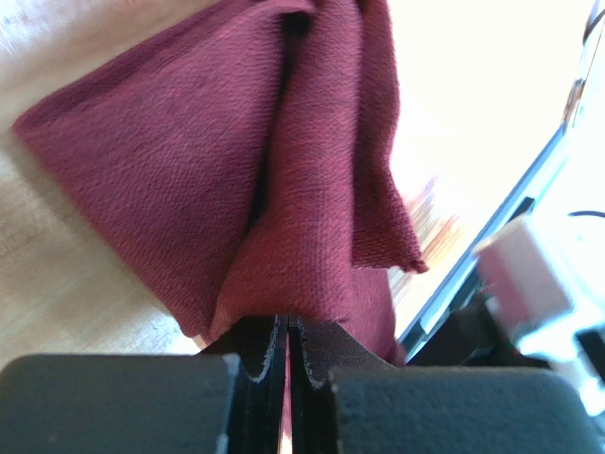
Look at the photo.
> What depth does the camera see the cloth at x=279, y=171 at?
The camera is 109 mm from the cloth at x=279, y=171.
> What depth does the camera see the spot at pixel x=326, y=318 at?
The camera is 98 mm from the spot at pixel x=326, y=318.
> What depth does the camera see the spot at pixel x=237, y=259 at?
The camera is 115 mm from the spot at pixel x=237, y=259.
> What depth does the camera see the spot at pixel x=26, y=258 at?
The camera is 88 mm from the spot at pixel x=26, y=258.
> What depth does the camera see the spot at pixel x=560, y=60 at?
The camera is 389 mm from the spot at pixel x=560, y=60.
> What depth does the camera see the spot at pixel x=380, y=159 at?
The camera is 120 mm from the spot at pixel x=380, y=159.
